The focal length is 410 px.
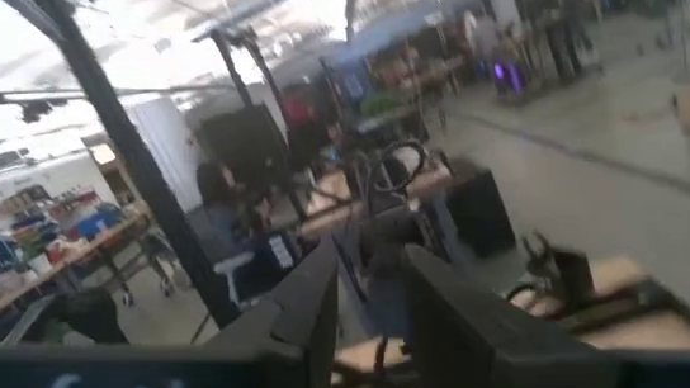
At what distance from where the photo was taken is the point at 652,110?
396.0 cm

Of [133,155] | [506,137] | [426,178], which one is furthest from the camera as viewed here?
[506,137]

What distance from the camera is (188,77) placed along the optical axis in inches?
173.37

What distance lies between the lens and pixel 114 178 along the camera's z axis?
4.62 meters

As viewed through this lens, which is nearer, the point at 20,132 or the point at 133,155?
the point at 133,155

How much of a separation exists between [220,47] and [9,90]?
1912mm

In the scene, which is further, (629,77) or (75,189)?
(629,77)

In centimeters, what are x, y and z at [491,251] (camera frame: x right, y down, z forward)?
(99.8, 39.6, 282.1)

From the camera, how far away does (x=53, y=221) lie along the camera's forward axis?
161.42 inches

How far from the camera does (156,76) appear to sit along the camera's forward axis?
437.4 cm

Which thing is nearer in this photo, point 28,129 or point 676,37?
point 28,129

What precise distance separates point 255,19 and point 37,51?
2.12 m

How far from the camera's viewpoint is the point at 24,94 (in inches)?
143.75

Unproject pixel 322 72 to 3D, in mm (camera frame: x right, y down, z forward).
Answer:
(-267, -1434, 4911)

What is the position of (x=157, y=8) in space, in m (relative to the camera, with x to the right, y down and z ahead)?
(-1.936, -1.919, 4.214)

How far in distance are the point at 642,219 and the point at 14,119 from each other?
5308mm

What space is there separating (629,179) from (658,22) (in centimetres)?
336.0

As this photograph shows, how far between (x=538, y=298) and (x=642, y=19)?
6155 millimetres

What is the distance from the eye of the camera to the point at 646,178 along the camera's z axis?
293.3cm

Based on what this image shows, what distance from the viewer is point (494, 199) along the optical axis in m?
2.74

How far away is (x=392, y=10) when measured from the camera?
5167 mm

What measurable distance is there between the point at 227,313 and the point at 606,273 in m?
0.76

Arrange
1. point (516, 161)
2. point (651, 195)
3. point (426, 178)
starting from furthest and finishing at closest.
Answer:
1. point (516, 161)
2. point (651, 195)
3. point (426, 178)
